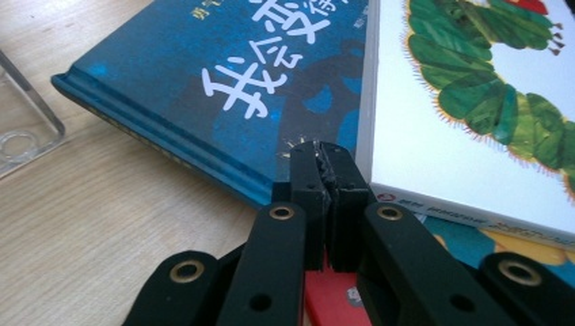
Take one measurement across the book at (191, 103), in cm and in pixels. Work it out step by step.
Actual span ≈ 11.7 cm
Edge pixels: (79, 103), (358, 103)
Span in the image = 358 − 79 = 279 px
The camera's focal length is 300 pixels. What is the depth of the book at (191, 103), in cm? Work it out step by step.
Distance from the camera = focal length × actual span / span in the image = 300 × 11.7 / 279 = 12.6 cm
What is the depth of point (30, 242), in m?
0.113
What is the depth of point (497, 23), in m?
0.161
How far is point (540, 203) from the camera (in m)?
0.112
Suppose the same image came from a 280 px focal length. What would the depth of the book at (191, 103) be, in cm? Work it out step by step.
Distance from the camera = focal length × actual span / span in the image = 280 × 11.7 / 279 = 11.7 cm
